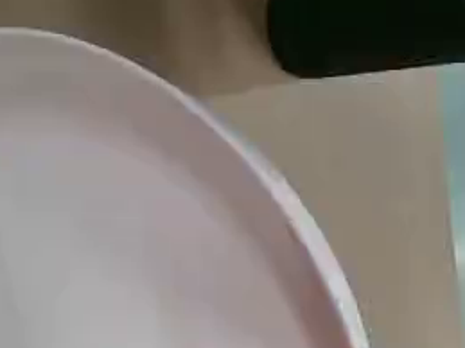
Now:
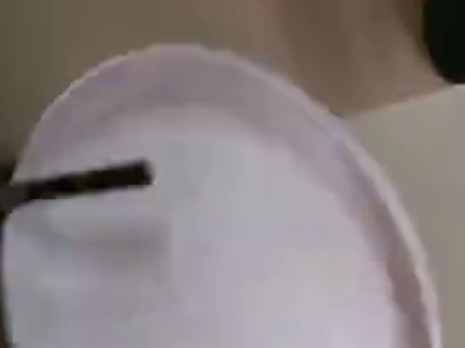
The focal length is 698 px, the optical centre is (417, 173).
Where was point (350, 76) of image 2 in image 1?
[170, 66]
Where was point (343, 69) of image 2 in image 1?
[161, 58]
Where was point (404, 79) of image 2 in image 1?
[241, 71]
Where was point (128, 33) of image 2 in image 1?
out of view
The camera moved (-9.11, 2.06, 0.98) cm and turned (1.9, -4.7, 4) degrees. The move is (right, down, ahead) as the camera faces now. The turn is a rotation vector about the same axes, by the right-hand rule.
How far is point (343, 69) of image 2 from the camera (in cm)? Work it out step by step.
Match in image 1: (161, 58)
Lens distortion: small
Without the rotation = (161, 58) rotated by (-1.9, 4.7, -4) degrees = (219, 100)
Parallax in x = 219 − 343 = -124 px
Pixels from centre = 219 − 417 = -198 px
Depth = (focal length × move right − pixels from centre × move ahead) / parallax = (698 × (-9.11) − (-198) × 0.98) / (-124) = (-6358.78 − (-194.04)) / (-124) = -6164.74 / (-124) = 49.7 cm
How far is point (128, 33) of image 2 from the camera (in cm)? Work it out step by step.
Match in image 1: out of view, so can't triangulate
Depth by eye ≈ 34.2 cm
